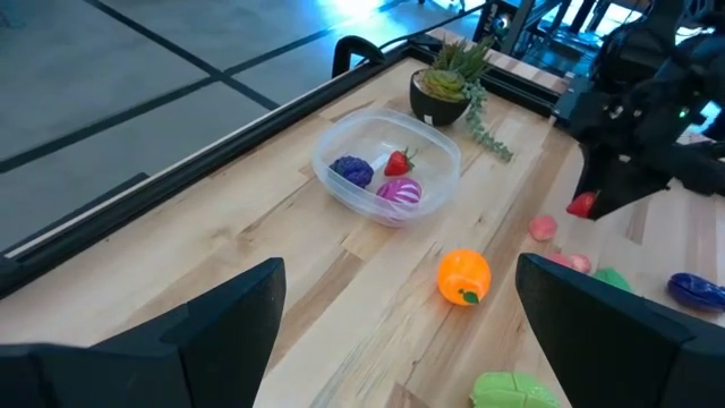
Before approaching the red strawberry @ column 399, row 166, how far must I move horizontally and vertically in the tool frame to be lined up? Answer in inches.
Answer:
1.2 inches to the right and 2.2 inches down.
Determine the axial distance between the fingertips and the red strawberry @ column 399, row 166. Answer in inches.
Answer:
About 14.5 inches.
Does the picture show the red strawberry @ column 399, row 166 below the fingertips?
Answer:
No.
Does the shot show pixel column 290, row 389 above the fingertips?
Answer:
No.
